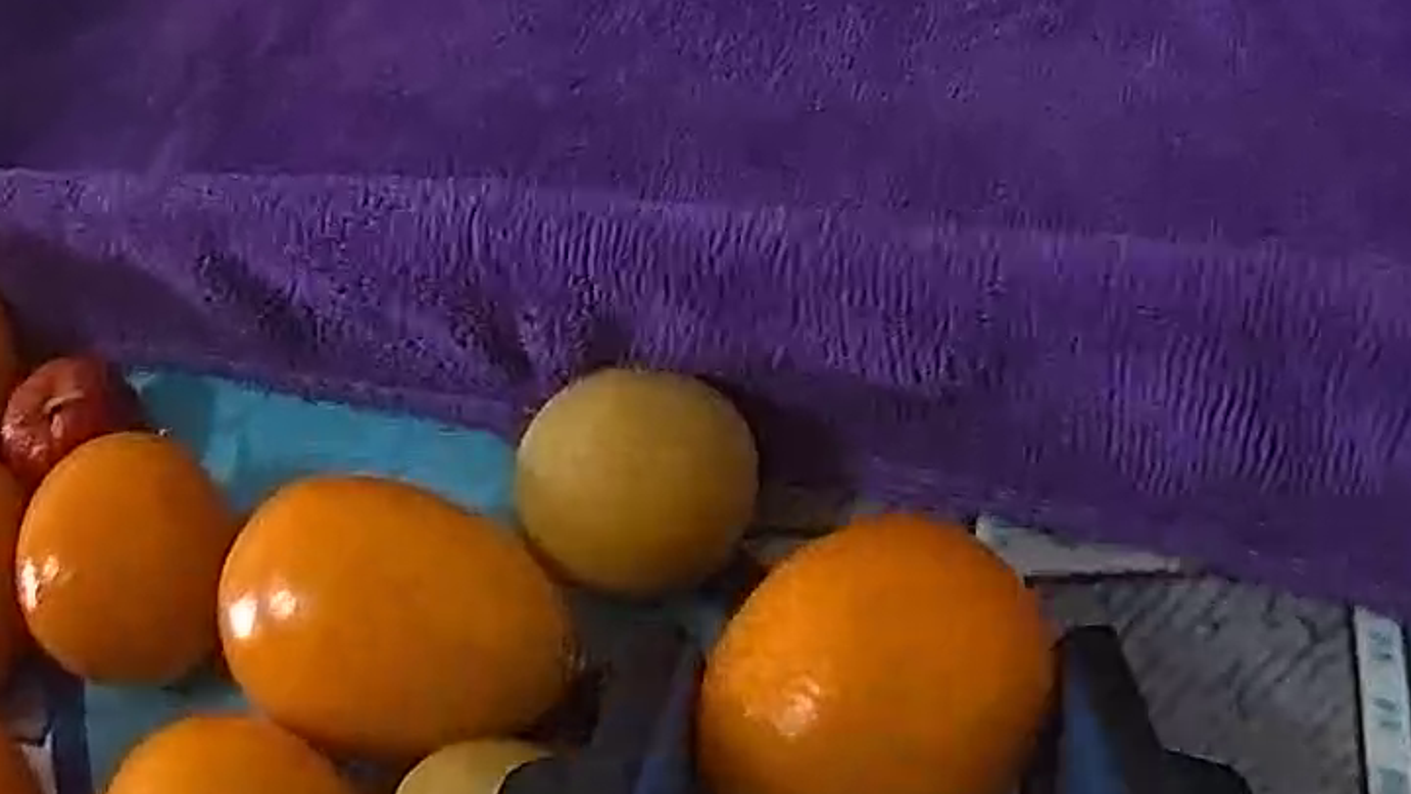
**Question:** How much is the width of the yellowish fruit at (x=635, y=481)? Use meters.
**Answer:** Best guess: 0.027 m.

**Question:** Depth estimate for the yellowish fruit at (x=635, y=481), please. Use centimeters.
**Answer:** That's 12.5 cm.

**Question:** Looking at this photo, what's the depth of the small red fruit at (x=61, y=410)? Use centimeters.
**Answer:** It's roughly 14.6 cm from the lens.

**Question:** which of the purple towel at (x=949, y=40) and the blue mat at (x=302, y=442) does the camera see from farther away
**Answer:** The purple towel, it's more distant.

